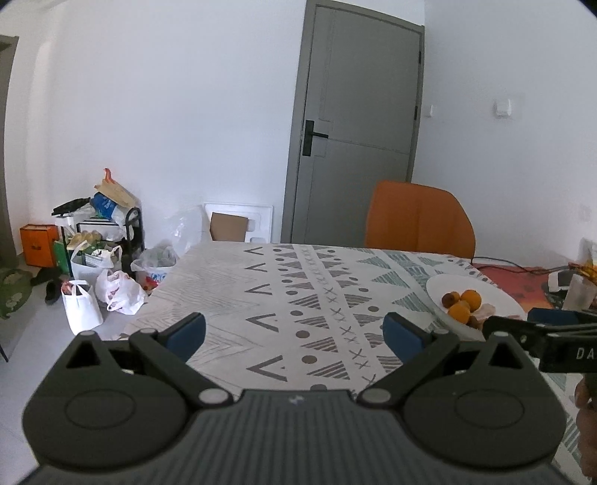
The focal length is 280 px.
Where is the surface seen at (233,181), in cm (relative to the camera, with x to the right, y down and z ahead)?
(-41.2, -43.8, 174.0)

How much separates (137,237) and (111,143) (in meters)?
0.708

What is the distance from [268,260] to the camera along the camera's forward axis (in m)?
0.560

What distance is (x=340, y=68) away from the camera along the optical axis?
5.013 ft

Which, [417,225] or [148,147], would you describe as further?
[148,147]

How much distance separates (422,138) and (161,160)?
1786 millimetres

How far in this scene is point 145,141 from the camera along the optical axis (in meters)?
1.566

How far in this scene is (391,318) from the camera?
0.411ft

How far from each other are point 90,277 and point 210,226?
0.863m

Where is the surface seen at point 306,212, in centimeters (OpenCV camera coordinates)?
(6.8, -24.5, 186.3)

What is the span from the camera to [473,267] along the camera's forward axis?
0.599 m

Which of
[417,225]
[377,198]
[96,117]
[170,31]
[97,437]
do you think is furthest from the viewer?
[96,117]

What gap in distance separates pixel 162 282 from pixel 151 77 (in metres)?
1.719

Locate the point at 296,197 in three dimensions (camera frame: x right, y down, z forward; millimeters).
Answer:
(-2, -341, 1818)

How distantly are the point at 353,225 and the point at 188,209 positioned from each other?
3.712 feet

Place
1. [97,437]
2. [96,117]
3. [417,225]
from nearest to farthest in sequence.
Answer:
[97,437], [417,225], [96,117]

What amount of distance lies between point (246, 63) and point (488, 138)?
1.477m

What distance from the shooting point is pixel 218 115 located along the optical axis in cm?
157.4

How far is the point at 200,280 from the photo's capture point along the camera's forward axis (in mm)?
455

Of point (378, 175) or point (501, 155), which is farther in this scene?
point (378, 175)

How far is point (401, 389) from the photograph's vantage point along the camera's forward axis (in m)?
0.061

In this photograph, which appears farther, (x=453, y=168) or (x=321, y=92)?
(x=321, y=92)

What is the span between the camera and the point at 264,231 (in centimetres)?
184.9
